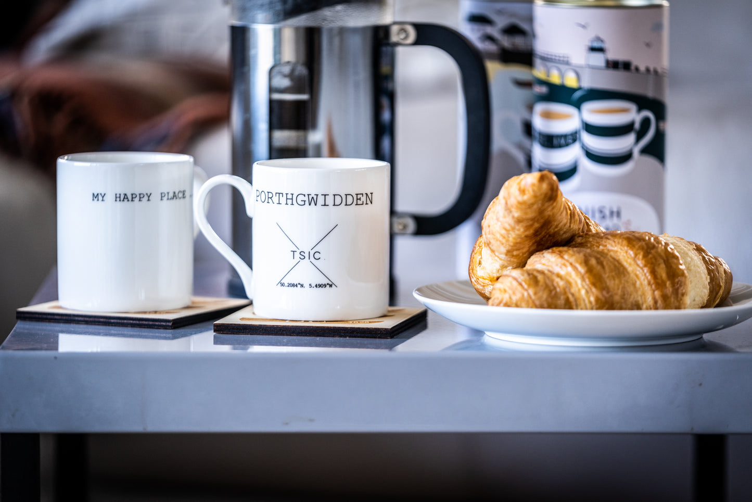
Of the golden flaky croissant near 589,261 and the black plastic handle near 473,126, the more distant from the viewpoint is the black plastic handle.
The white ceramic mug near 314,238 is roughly 10.9cm across.
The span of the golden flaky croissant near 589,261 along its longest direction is 13.4cm.
